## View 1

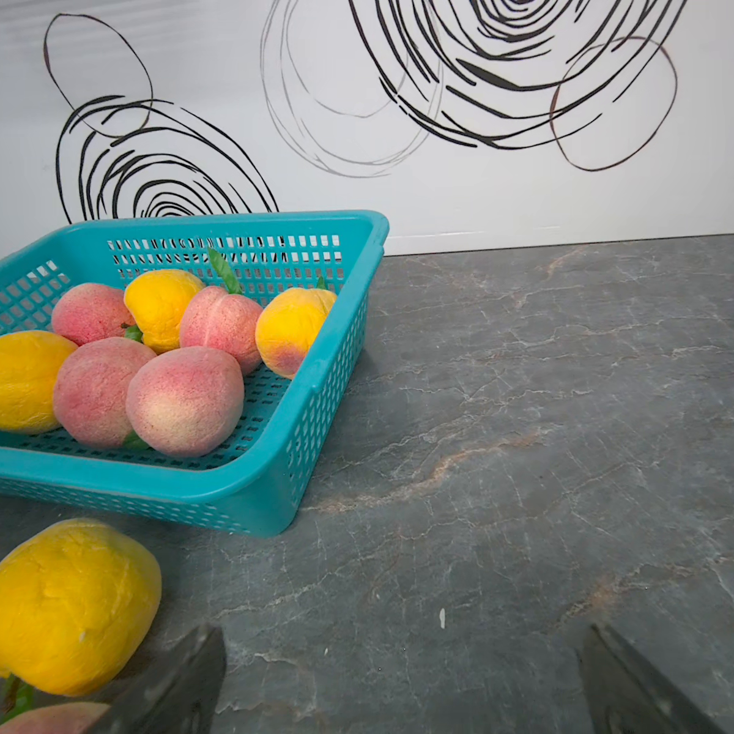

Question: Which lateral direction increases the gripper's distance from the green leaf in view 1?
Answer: right

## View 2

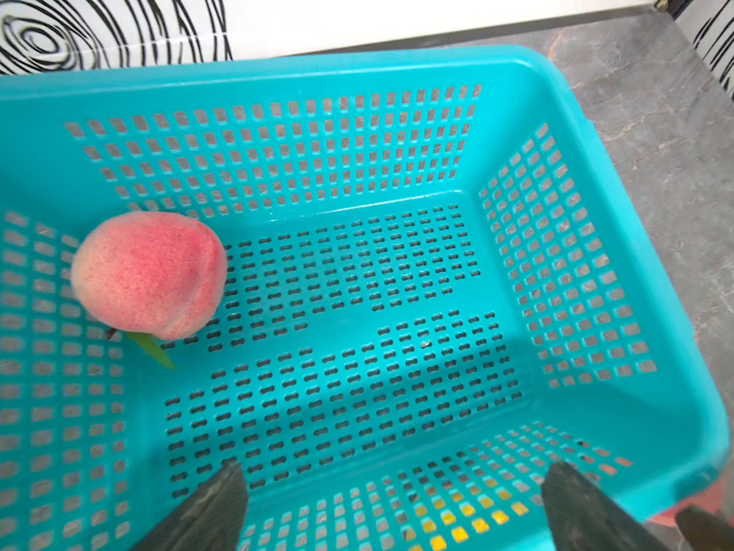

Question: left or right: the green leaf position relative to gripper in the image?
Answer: left

